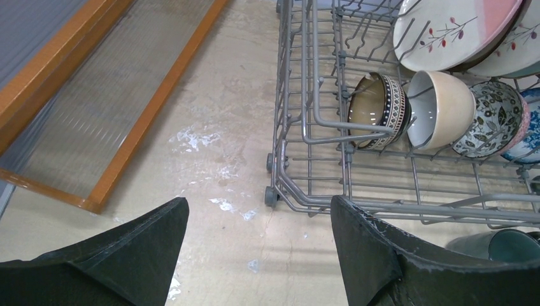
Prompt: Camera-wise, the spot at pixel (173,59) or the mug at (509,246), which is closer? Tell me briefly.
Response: It's the mug at (509,246).

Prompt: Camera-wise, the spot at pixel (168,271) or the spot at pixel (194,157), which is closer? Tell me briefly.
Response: It's the spot at pixel (168,271).

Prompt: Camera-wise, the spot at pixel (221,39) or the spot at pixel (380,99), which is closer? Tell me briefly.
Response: It's the spot at pixel (380,99).

